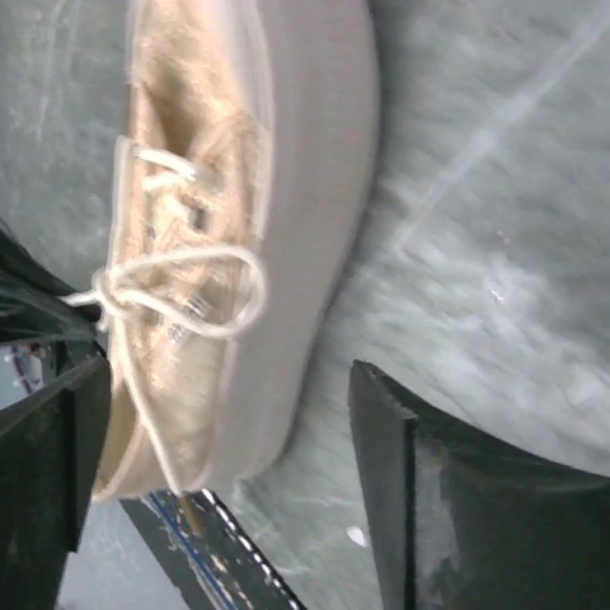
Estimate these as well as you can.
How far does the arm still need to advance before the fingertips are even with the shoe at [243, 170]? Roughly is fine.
Approx. 65 millimetres
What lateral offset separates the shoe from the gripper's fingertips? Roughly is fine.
Right by 3 millimetres
